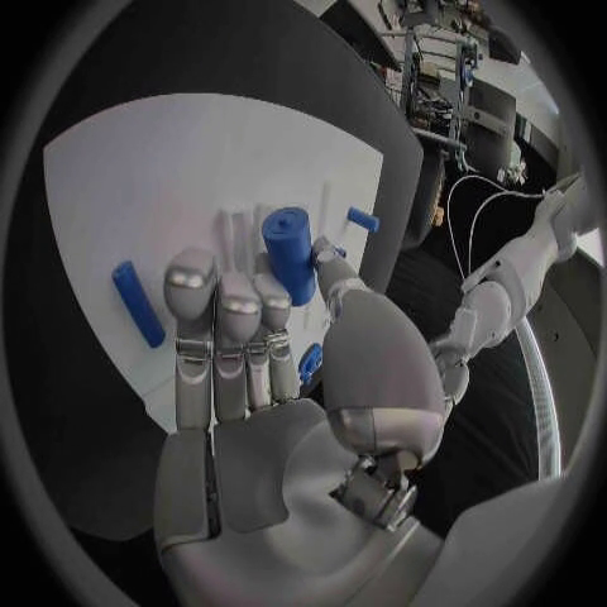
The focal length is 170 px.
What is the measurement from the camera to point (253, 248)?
0.448 ft

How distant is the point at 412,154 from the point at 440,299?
179.8cm

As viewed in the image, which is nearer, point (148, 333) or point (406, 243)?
point (148, 333)

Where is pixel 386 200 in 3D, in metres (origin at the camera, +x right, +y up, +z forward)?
(0.188, 0.175, 0.309)

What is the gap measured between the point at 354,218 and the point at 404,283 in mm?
1787

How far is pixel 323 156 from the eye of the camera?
0.145m

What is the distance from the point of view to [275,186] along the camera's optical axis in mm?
126

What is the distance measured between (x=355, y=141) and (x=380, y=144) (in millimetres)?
84

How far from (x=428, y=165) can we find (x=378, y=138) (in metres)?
1.207

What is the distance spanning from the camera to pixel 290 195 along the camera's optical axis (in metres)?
0.141

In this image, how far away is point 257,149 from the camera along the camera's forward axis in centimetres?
10.3

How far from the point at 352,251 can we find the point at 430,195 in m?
1.277

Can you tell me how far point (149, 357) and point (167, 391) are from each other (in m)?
0.041

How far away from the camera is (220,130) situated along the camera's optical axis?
0.080 m

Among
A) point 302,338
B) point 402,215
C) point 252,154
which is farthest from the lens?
point 402,215

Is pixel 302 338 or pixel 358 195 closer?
pixel 358 195

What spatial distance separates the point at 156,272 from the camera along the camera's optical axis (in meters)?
0.088

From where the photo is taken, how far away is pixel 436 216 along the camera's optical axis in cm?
143.5

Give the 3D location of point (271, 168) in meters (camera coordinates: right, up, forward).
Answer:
(-0.021, 0.085, 0.117)

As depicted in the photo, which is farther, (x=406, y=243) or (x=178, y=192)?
(x=406, y=243)

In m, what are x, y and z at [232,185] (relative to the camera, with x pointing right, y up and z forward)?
(-0.046, 0.066, 0.103)

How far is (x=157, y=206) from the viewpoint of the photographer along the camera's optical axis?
74 millimetres

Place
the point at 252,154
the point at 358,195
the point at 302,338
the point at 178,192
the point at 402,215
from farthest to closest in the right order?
1. the point at 402,215
2. the point at 302,338
3. the point at 358,195
4. the point at 252,154
5. the point at 178,192
